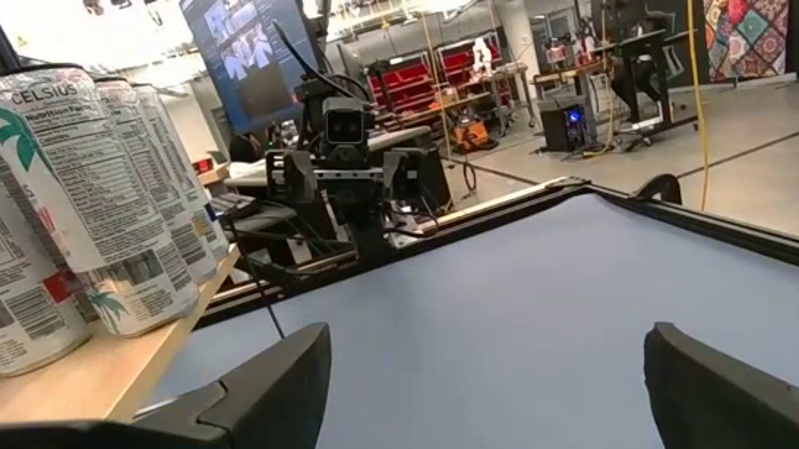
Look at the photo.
[request] In this picture, the large can at (49, 123) is left of the gripper or right?
[reply] Left
[request] How far forward must the end effector still travel before its fingertips draw level with the large can at (49, 123)?
[reply] ~0.161 meters
